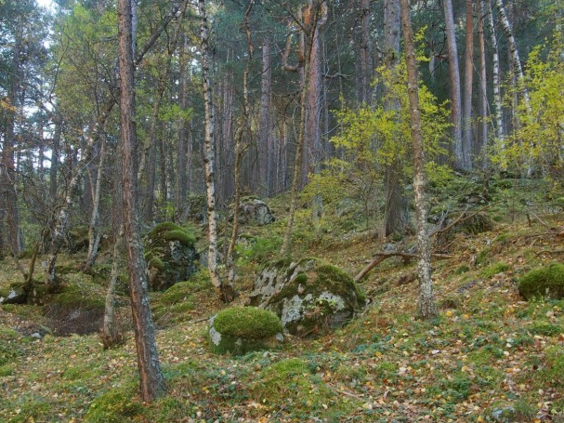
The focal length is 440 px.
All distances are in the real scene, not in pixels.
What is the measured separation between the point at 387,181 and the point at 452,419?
25.7ft

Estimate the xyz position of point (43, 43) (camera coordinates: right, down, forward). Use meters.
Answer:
(-11.37, -8.00, 20.67)

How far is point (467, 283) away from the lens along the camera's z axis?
25.6 feet

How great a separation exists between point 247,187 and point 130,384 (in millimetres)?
19397

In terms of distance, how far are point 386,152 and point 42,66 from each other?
17.9 meters

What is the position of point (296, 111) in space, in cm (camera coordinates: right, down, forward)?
(89, -606, 2646)

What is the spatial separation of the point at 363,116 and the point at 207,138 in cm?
393

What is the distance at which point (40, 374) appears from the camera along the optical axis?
698 cm

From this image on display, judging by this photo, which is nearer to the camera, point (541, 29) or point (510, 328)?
point (510, 328)

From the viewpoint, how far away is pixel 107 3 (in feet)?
55.1

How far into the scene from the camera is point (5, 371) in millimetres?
7359

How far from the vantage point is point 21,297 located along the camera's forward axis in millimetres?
12381

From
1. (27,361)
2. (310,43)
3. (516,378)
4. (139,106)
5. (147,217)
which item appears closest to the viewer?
(516,378)

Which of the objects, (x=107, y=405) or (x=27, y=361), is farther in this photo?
(x=27, y=361)

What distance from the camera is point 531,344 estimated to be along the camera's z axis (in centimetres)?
543

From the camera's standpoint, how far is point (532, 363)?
4967 millimetres

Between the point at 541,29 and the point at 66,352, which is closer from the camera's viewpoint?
the point at 66,352

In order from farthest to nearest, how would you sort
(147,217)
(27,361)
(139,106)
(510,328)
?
1. (147,217)
2. (139,106)
3. (27,361)
4. (510,328)

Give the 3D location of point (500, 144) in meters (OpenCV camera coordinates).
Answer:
(5.03, -1.54, 10.15)

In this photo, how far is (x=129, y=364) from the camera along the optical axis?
660 cm

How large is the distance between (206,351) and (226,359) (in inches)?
25.3

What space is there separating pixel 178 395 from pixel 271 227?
1275cm

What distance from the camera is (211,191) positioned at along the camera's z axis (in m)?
11.1
